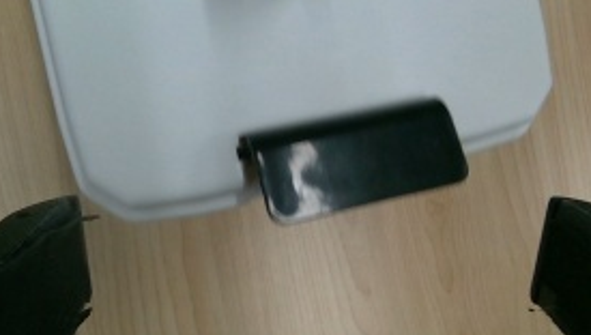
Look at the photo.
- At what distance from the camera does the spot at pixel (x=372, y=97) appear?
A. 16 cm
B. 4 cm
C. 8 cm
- A
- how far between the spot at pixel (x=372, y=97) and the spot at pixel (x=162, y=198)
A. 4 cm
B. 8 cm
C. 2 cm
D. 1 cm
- B
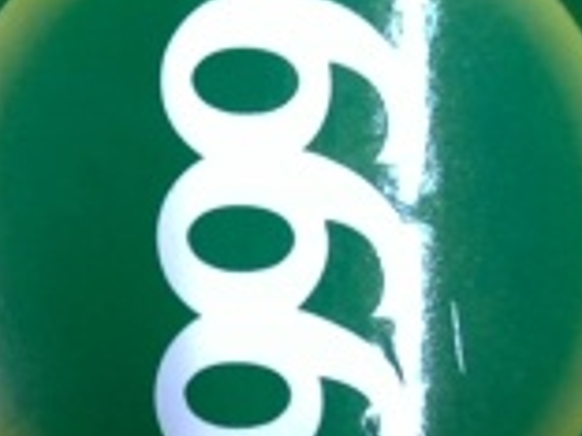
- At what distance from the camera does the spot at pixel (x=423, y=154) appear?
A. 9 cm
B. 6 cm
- B
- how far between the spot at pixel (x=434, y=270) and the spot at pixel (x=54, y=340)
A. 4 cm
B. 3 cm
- B
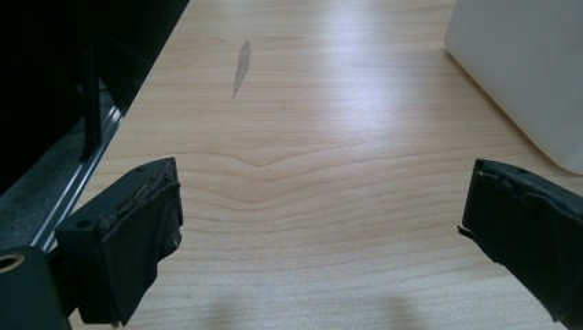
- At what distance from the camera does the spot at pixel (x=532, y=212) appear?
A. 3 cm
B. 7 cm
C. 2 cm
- B
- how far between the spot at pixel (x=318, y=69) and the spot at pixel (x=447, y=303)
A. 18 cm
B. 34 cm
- A
